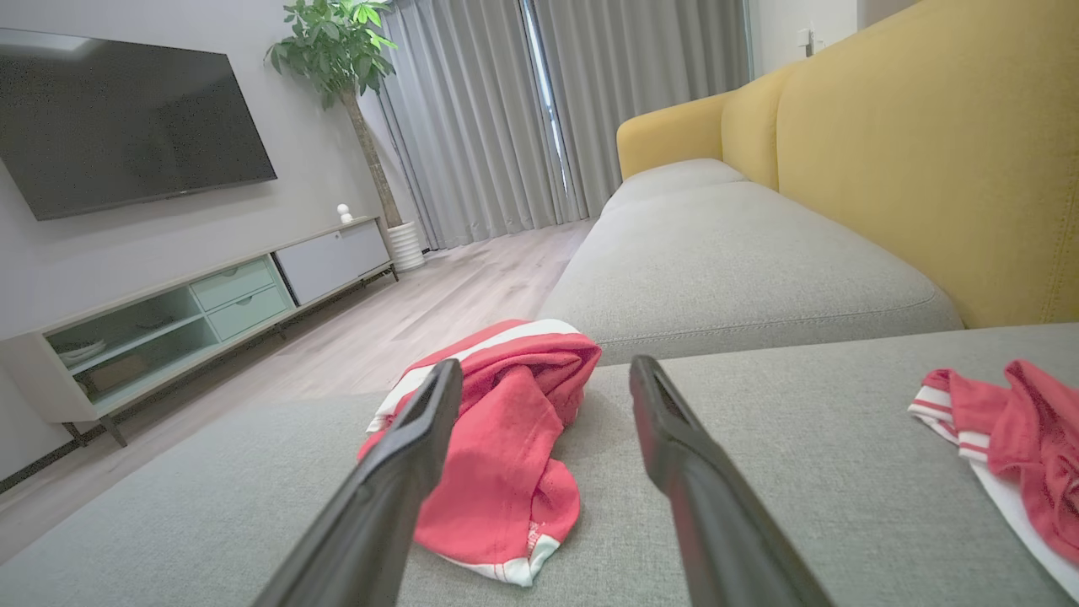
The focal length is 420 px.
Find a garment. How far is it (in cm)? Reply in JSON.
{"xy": [500, 511], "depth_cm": 23.9}
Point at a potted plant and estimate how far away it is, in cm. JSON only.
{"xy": [331, 49], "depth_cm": 274.7}
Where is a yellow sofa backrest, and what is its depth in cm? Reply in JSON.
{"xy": [927, 115], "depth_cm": 52.2}
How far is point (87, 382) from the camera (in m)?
1.54
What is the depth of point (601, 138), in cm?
330.4
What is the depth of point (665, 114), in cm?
243.3
